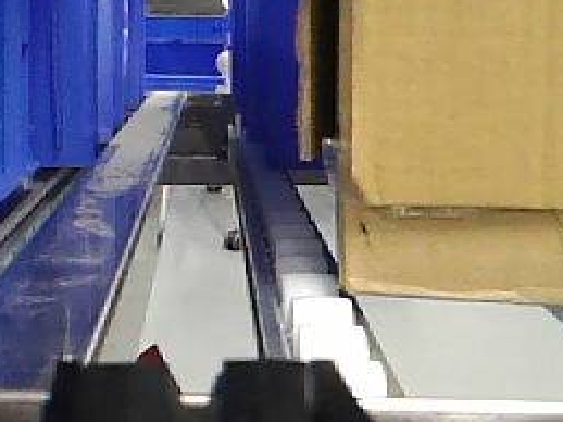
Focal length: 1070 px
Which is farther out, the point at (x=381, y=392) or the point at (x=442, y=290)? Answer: The point at (x=442, y=290).
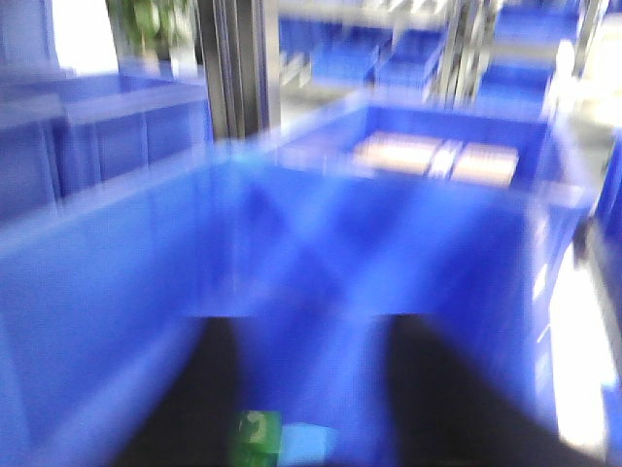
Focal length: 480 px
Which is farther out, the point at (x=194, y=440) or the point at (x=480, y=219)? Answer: The point at (x=480, y=219).
